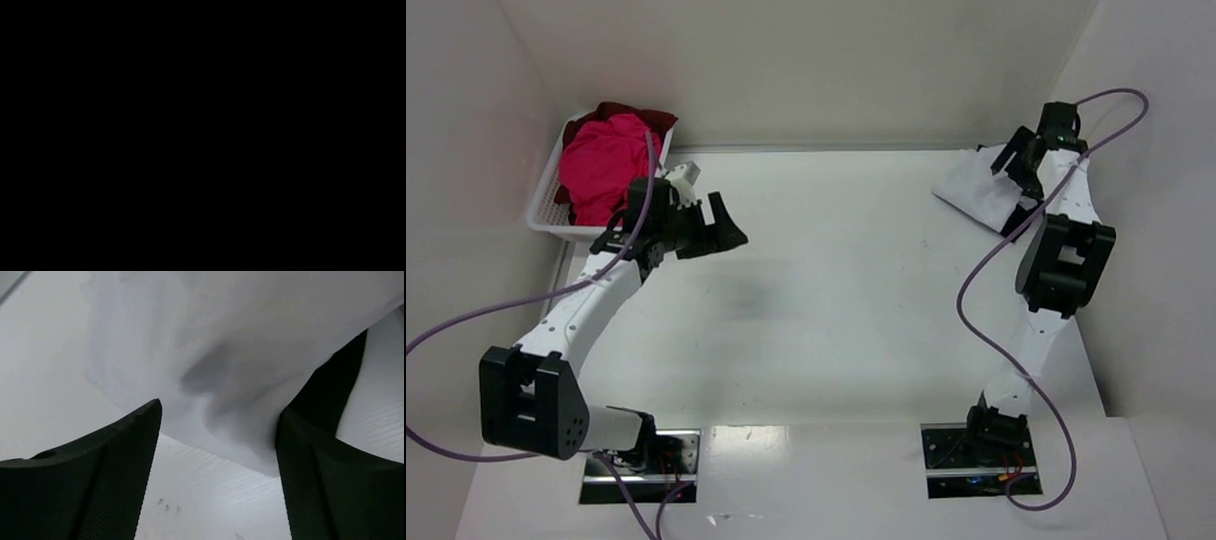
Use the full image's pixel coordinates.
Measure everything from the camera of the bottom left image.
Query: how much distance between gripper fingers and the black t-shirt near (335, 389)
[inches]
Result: 4.7 inches
